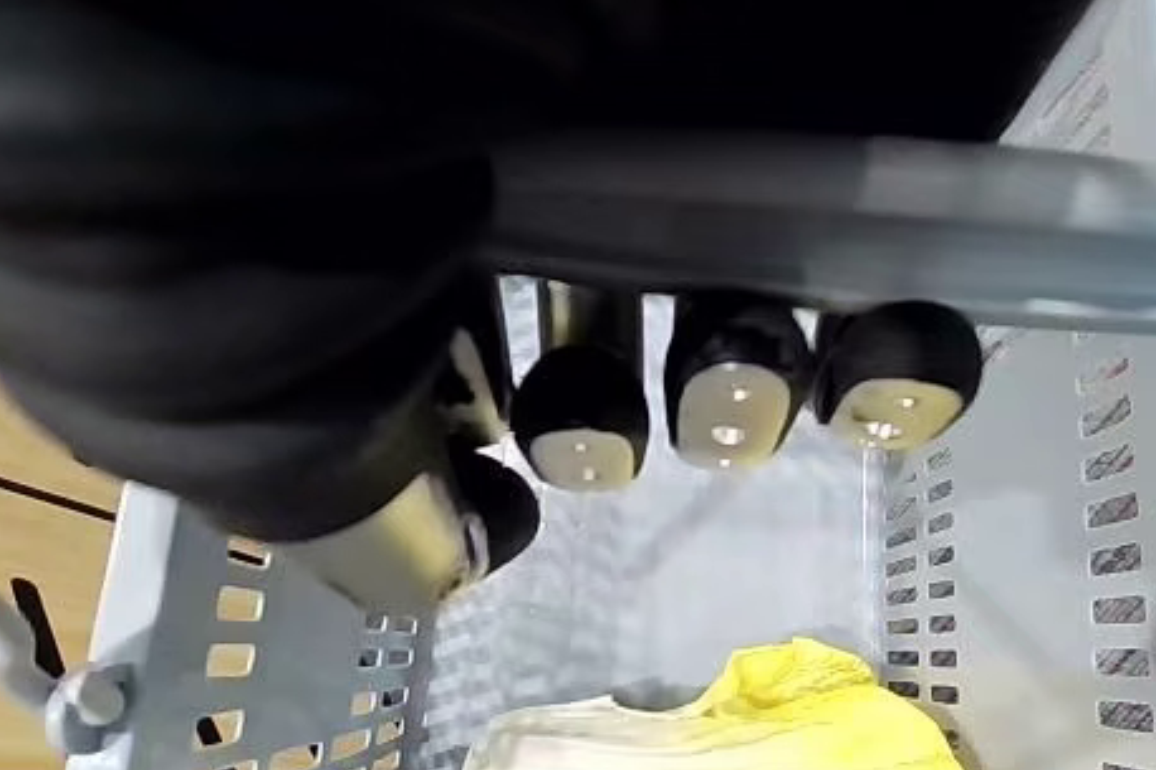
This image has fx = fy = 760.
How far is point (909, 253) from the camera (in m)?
0.071
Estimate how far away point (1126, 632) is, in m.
0.191
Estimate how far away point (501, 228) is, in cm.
6.7
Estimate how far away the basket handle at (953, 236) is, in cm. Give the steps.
Real span ~ 1.5 cm
Opposite edges: (949, 304), (960, 145)
Span in the image = sqrt((960 - 949)**2 + (304 - 145)**2) = 159 px
Depth = focal length * real span / span in the image = 760 * 1.5 / 159 = 7.2 cm
